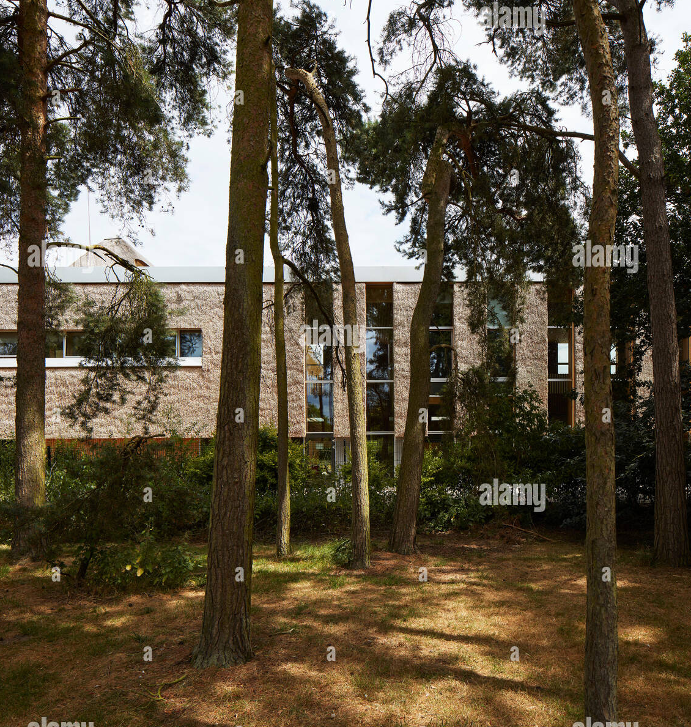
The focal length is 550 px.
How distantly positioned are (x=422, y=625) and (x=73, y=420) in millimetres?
9017

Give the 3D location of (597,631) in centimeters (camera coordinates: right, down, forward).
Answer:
(178, 190, 397)

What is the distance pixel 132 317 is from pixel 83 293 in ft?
32.9

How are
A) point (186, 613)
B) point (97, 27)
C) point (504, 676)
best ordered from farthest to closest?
1. point (97, 27)
2. point (186, 613)
3. point (504, 676)

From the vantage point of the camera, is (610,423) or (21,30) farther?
(21,30)

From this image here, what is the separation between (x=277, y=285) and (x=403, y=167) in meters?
3.48

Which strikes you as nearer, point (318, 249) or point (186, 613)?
point (186, 613)

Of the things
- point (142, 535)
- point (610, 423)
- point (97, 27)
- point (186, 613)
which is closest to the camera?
point (610, 423)

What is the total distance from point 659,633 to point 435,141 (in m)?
8.51

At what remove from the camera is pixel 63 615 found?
7.11 m

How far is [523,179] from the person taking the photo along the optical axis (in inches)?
443

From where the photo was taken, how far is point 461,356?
812 inches

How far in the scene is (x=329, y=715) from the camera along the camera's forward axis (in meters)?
4.37

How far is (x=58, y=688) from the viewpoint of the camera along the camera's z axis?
4.92 meters

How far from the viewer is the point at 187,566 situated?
8590 mm

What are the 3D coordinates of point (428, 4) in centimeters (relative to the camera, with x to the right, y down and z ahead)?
(139, -603, 937)

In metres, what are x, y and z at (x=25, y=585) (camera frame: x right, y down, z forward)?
(-4.97, 3.45, 8.50)

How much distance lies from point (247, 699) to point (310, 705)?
0.53 meters

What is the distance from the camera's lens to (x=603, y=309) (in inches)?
163

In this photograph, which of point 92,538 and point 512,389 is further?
point 512,389

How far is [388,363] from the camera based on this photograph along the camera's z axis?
69.1 feet

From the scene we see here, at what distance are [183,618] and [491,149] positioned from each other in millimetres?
10030

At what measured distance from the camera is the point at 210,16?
972cm
